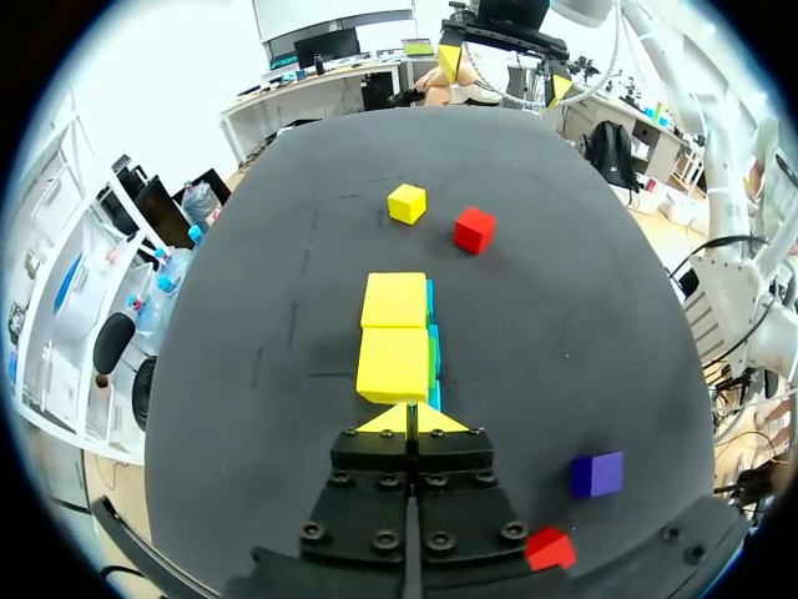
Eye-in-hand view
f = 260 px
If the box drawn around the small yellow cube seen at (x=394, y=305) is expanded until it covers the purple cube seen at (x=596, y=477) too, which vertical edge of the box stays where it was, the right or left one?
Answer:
left
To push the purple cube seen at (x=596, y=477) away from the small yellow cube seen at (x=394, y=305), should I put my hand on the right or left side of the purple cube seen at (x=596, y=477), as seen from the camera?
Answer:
left
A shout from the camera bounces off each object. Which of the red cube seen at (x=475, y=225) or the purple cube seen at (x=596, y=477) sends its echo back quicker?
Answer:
the purple cube
